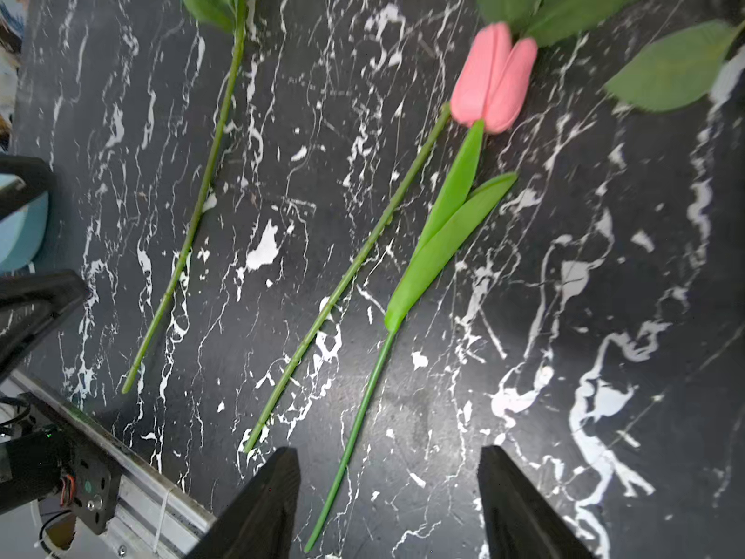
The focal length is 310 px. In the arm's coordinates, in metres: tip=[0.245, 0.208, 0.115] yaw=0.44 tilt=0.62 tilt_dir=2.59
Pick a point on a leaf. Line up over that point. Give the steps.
Leaf: at (671, 72)
Where the gripper would land: (461, 379)
Gap right in the picture ≈ 0.105 m
Gap up in the picture ≈ 0.152 m
Picture right, in the arm's axes = (cos(yaw), sin(yaw)) = (cos(0.44), sin(0.44)) = (0.905, 0.426)
Picture up, in the arm's axes = (-sin(yaw), cos(yaw)) = (-0.426, 0.905)
Move = gap right × picture right + gap up × picture up = 0.105 × (0.905, 0.426) + 0.152 × (-0.426, 0.905) = (0.030, 0.182) m
Goal = tip + move = (0.245, 0.208) + (0.030, 0.182) = (0.275, 0.390) m
Distance to move = √(0.030² + 0.182²) = 0.184 m
Lined up before moving (within 0.02 m)? 0.184 ≥ 0.02, so no
